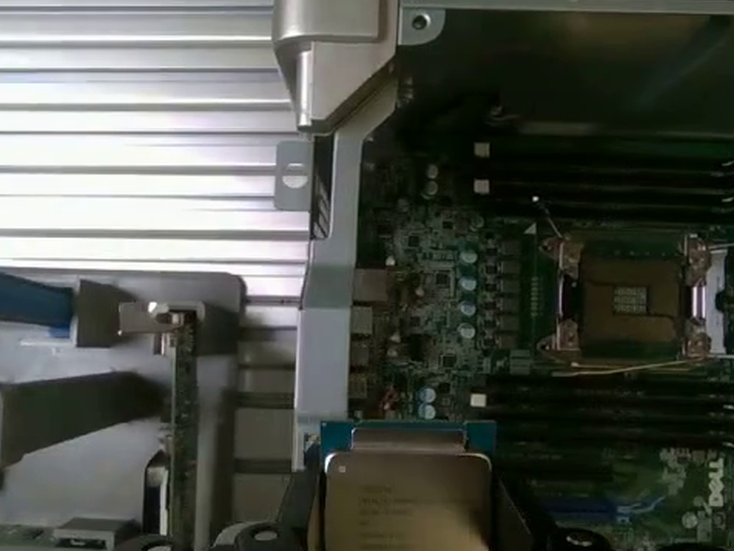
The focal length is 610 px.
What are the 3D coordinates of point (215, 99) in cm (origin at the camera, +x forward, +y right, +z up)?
(37.9, -9.4, 10.8)

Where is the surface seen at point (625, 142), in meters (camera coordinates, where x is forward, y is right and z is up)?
(0.350, 0.146, 0.075)

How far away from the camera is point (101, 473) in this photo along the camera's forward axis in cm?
34.7

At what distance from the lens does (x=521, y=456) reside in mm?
333

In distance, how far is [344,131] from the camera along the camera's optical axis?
216mm

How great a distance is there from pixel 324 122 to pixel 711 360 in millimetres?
262

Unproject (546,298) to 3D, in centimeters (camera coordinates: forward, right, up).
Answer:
(34.3, 10.1, -1.3)

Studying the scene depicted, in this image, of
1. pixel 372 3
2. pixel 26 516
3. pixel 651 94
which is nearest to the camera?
pixel 372 3

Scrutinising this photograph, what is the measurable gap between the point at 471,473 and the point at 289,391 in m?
0.235

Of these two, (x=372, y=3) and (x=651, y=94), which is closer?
(x=372, y=3)

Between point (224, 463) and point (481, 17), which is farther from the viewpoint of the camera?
point (224, 463)

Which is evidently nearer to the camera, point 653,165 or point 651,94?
point 651,94

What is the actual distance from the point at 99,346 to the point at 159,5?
8.50 inches

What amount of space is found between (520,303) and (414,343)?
0.064 m

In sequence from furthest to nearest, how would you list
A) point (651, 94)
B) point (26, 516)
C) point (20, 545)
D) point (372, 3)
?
point (26, 516), point (20, 545), point (651, 94), point (372, 3)

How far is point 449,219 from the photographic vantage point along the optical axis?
349 millimetres

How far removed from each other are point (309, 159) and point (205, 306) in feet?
0.574

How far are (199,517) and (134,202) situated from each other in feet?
0.636

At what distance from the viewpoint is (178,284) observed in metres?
0.363

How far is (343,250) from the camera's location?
211mm

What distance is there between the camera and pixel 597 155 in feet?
1.146

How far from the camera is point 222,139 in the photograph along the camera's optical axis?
37.6cm

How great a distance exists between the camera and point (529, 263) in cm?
34.6
